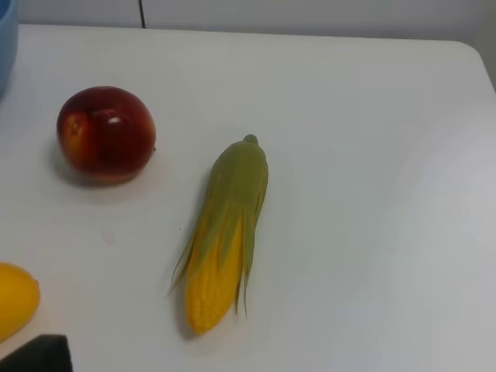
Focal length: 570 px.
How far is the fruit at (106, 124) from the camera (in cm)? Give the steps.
Real size ≈ 7.8 cm
Opposite edges: (106, 87), (106, 182)
Size in pixels = 182 - 87 = 95 px
Depth = focal length × real size / size in pixels = 570 × 7.8 / 95 = 46.8 cm
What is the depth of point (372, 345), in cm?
42.7
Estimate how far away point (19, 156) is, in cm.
52.4
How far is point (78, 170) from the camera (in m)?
0.48
